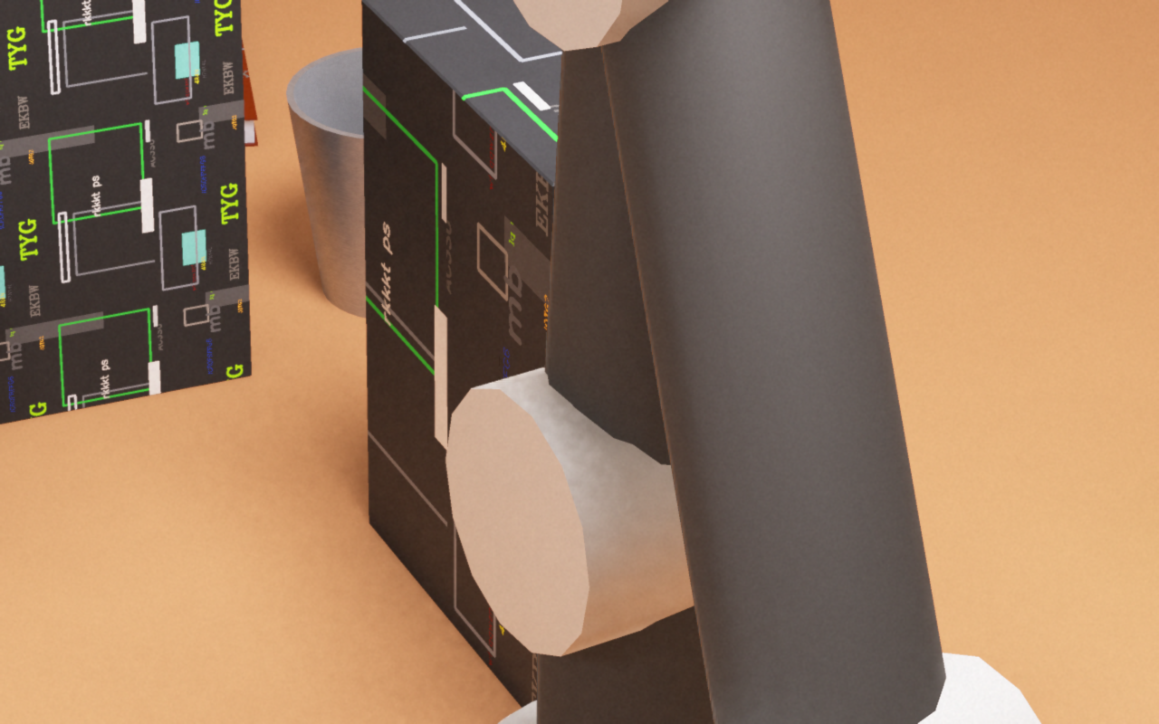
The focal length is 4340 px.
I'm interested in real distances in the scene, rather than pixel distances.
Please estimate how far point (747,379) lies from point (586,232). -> Roughly 0.11 m in a straight line.
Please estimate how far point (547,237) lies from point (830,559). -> Roughly 0.25 m in a straight line.
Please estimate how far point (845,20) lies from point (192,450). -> Roughly 0.49 m in a straight line.
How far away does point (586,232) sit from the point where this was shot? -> 1.33 m.
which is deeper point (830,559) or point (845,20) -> Farther: point (845,20)
